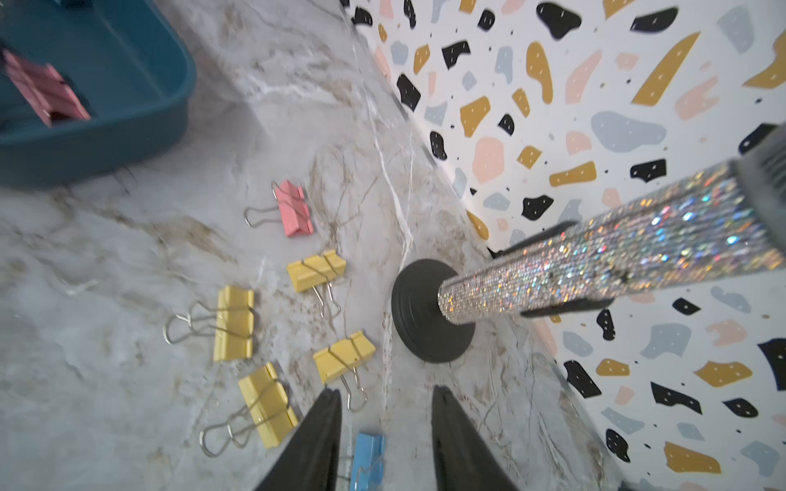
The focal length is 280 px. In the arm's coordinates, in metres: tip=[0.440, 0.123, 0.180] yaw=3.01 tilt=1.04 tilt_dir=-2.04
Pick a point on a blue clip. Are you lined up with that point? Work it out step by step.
Blue clip: pixel (369, 444)
Going straight down, the gripper lands at: (288, 399)
Gap right in the image ≈ 0.068 m
Gap up in the image ≈ -0.029 m
Image right, in the arm's axes = (cos(yaw), sin(yaw)) = (cos(3.01), sin(3.01)) = (-0.991, 0.131)
Image up, in the arm's axes = (-sin(yaw), cos(yaw)) = (-0.131, -0.991)
Move = gap right × image right + gap up × image up = 0.068 × (-0.991, 0.131) + (-0.029) × (-0.131, -0.991) = (-0.064, 0.038) m
New position = tip + move = (0.440, 0.123) + (-0.064, 0.038) = (0.376, 0.161) m
Distance to move = √((-0.064)² + 0.038²) = 0.074 m
Lined up (within 0.02 m)? 0.074 ≥ 0.02, so no
